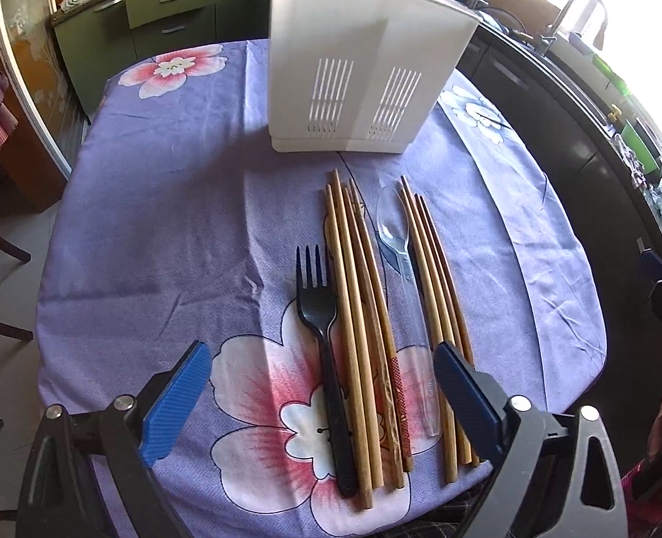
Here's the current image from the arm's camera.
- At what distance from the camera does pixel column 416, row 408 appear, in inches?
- ~6.5 in.
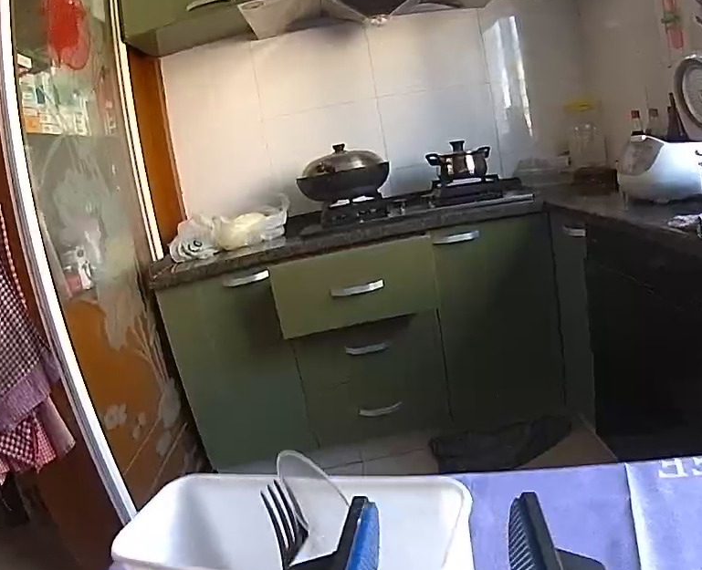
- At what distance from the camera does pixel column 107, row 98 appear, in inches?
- ~64.7 in.
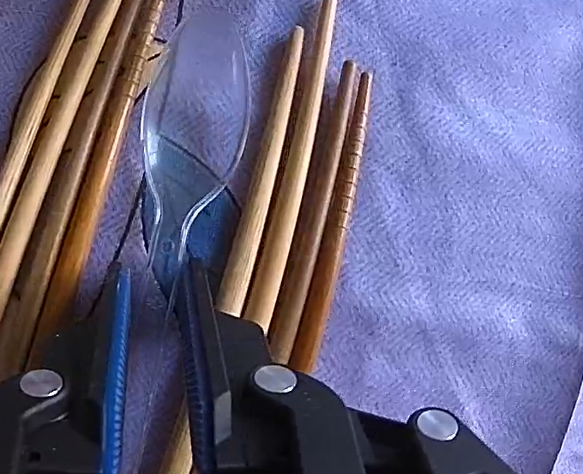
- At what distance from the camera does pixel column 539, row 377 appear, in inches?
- ~5.7 in.
